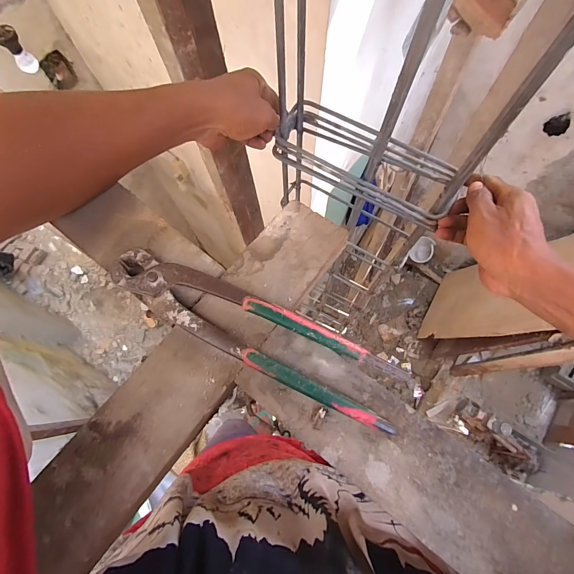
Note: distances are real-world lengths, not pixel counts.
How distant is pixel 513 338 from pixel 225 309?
2.558 m

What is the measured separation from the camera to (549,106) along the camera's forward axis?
169.3cm

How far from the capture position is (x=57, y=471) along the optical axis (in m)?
0.192

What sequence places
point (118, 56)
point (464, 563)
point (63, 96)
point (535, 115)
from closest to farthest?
point (464, 563), point (63, 96), point (118, 56), point (535, 115)

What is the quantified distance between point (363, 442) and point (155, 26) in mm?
633

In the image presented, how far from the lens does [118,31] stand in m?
1.174

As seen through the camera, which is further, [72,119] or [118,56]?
[118,56]

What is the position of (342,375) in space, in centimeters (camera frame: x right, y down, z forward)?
(3.8, 6.0, 21.4)

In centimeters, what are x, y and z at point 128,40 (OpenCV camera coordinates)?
(-60.1, -93.4, 118.9)

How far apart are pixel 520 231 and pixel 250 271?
0.246 m

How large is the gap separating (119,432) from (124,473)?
24 mm

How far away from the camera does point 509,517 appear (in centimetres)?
17.8

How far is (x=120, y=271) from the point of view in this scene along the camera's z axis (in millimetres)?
220

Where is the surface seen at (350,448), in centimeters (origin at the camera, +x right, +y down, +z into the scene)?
(4.0, 10.1, 19.7)

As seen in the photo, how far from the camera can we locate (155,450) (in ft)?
0.655

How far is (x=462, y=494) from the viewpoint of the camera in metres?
0.184

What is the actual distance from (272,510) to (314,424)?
3.95 inches

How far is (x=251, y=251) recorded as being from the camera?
0.253 metres

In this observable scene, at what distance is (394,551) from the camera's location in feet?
0.685

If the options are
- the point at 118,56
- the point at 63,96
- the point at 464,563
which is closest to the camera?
the point at 464,563

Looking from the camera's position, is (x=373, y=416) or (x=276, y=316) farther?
(x=276, y=316)
